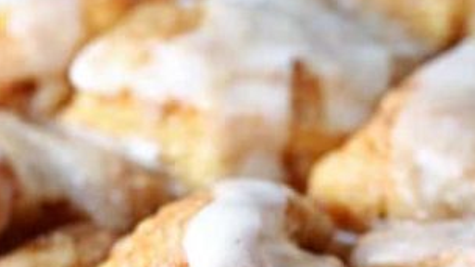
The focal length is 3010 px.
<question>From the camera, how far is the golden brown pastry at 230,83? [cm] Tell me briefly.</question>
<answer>53.2 cm from the camera.</answer>
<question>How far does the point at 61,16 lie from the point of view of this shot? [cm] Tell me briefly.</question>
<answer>The camera is 55.8 cm from the point at 61,16.</answer>
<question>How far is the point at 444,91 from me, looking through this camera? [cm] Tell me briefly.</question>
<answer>Maybe 52.6 cm.</answer>
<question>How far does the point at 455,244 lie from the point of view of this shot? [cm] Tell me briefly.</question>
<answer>49.5 cm, roughly.</answer>
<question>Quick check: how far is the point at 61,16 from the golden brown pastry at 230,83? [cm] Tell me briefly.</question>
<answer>Around 4.3 cm.</answer>
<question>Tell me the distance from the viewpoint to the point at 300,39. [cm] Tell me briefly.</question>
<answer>Its depth is about 54.0 cm.</answer>
